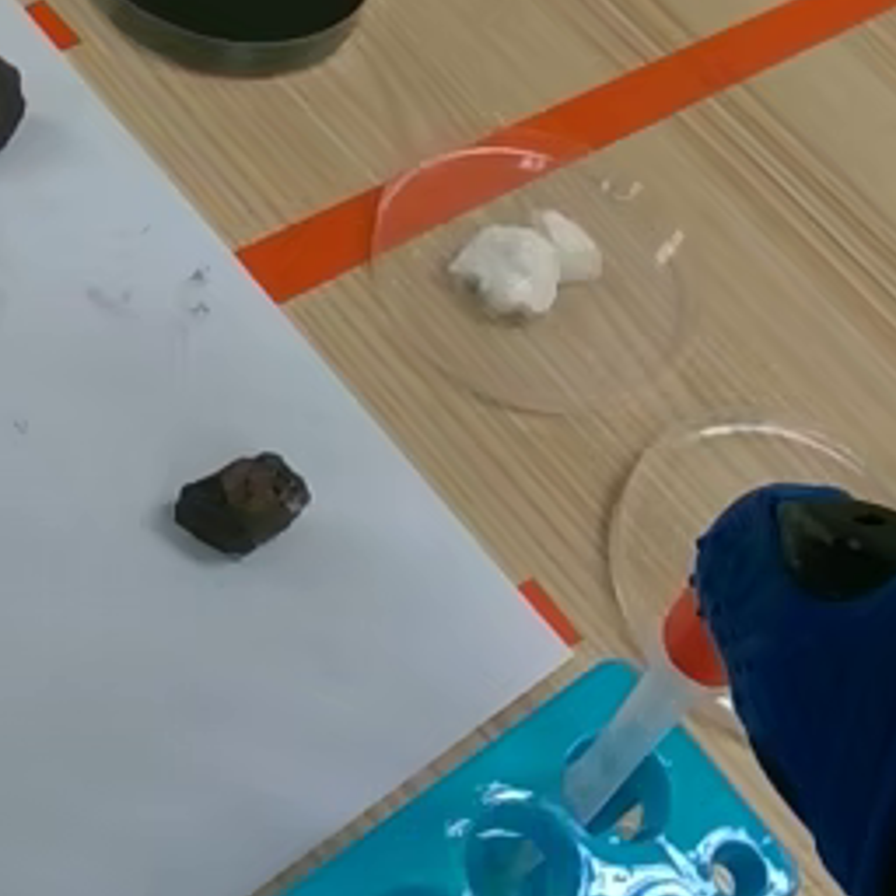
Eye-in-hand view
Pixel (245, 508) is 0.018 m above the tabletop.
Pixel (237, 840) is 0.000 m above the tabletop.
